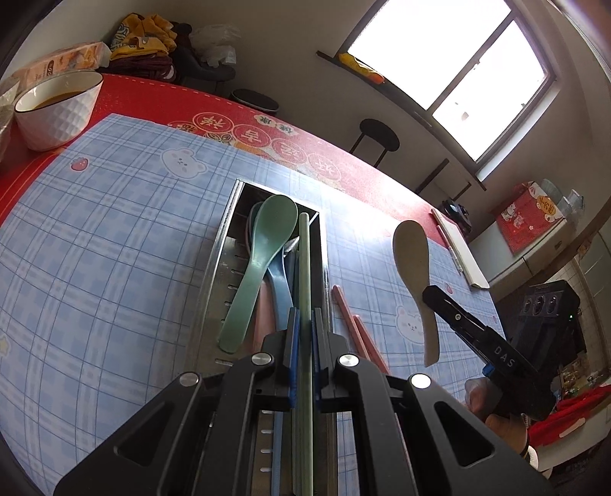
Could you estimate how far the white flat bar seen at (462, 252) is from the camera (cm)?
Approximately 55cm.
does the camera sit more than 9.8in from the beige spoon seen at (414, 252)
no
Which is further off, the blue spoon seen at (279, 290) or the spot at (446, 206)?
I think the spot at (446, 206).
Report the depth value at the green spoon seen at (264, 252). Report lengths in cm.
Around 19cm.
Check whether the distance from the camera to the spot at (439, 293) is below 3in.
no
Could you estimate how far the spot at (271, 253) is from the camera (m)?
The camera is 0.20m from the spot at (271, 253).
